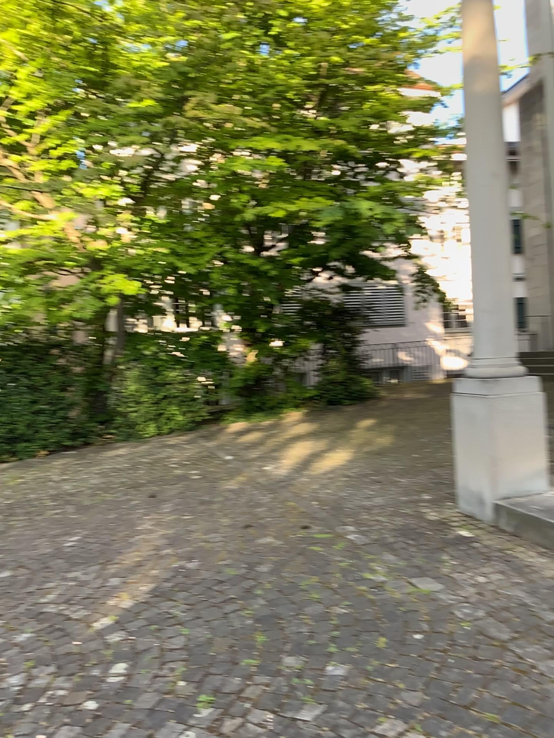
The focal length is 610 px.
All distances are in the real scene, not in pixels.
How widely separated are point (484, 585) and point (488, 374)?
1.51m

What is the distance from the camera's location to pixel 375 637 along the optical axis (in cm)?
252

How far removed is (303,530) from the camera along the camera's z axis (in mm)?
4027

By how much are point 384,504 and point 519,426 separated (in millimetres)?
1123

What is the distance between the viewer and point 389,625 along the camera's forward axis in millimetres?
2609

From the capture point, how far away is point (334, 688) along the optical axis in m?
2.19

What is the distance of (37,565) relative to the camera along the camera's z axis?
4.05 meters

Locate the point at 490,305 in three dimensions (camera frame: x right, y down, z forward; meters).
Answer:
(1.39, -0.36, 3.98)

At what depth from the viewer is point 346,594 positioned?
9.73 ft

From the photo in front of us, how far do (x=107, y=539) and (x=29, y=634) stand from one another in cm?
147

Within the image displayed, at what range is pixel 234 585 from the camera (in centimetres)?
321

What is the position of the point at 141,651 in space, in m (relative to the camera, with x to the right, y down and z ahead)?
(-0.57, 1.23, 2.61)

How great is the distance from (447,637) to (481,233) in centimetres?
255

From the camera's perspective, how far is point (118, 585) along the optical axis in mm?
3414

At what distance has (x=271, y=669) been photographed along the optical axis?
2363 millimetres

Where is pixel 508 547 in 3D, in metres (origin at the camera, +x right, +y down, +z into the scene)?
(1.29, 1.04, 3.41)
